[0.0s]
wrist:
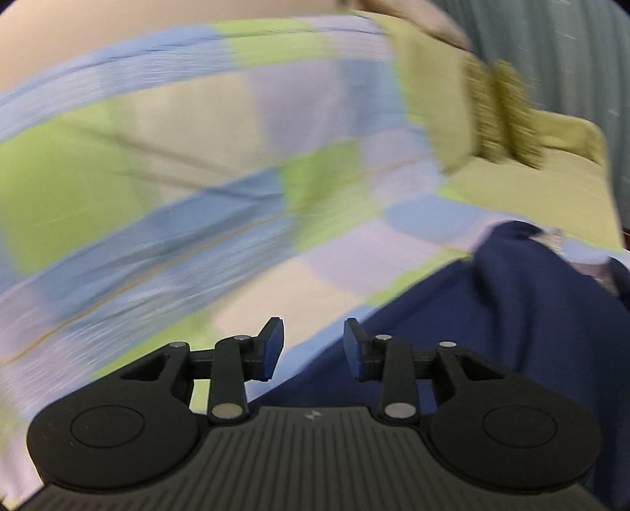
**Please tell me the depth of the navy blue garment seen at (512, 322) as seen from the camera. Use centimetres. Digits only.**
23.7

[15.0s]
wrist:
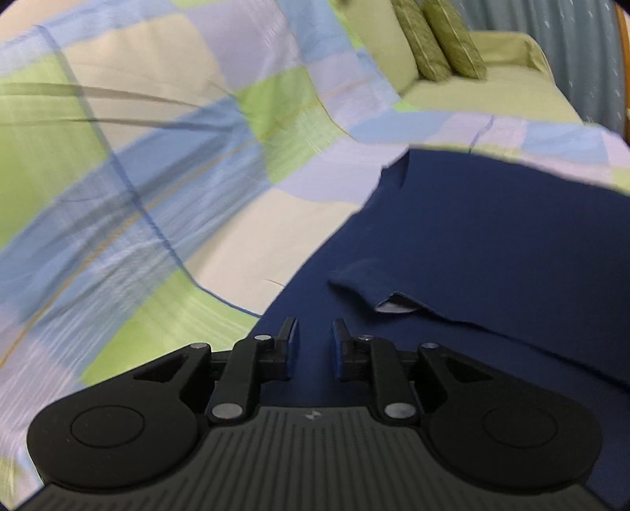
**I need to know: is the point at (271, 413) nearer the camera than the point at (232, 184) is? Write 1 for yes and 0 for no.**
1

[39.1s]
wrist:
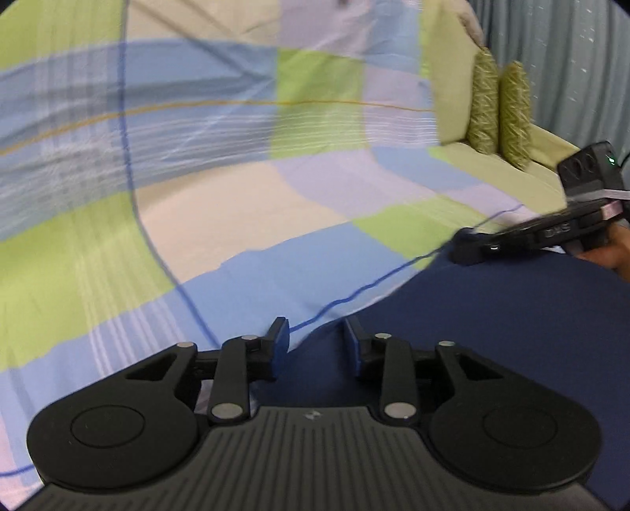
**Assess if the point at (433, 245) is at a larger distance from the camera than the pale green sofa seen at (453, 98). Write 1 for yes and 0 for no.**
0

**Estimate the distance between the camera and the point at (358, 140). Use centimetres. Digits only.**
42.2

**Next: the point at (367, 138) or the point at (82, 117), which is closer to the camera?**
point at (82, 117)

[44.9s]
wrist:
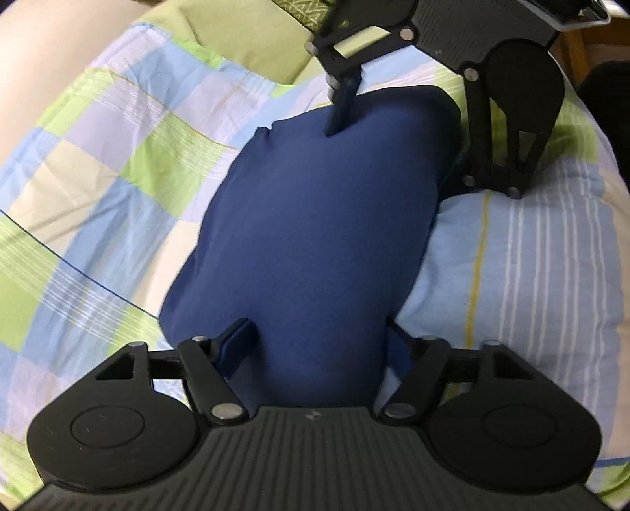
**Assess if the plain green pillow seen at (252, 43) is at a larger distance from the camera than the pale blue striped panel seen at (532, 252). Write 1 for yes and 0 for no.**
1

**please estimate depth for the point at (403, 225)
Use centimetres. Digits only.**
15.1

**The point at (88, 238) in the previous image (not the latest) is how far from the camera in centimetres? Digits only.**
20.9

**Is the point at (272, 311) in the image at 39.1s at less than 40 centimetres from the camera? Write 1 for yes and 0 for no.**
1

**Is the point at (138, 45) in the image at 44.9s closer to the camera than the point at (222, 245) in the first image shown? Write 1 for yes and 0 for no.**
0

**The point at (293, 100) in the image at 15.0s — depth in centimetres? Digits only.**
50.0

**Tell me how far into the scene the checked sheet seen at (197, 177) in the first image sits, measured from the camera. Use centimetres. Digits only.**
30.8

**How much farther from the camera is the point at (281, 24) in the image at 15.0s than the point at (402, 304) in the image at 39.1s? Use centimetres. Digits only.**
28.6

